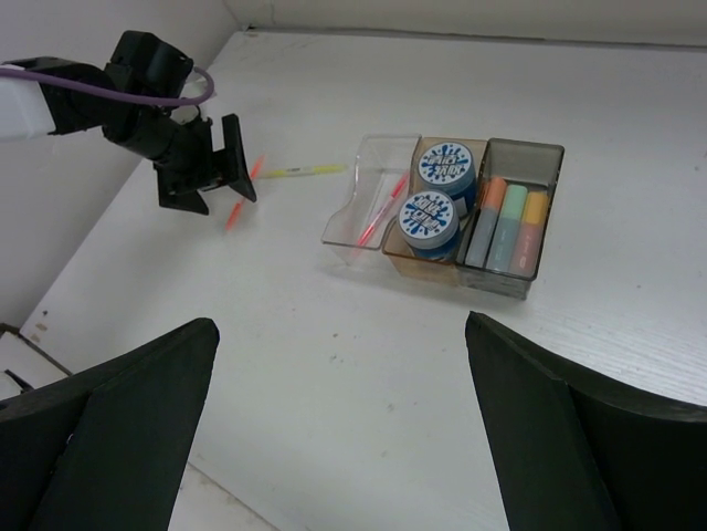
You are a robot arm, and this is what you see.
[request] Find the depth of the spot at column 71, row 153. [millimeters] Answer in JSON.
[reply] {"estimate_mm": 747}
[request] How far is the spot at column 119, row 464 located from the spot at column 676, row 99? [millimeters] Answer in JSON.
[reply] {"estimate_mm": 644}
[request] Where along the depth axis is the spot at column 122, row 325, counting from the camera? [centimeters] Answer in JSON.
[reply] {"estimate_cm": 64.4}
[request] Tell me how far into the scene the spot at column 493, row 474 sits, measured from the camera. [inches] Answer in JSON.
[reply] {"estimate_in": 15.9}
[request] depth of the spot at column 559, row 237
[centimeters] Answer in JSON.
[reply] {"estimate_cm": 48.1}
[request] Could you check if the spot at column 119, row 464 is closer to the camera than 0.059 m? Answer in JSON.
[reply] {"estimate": false}
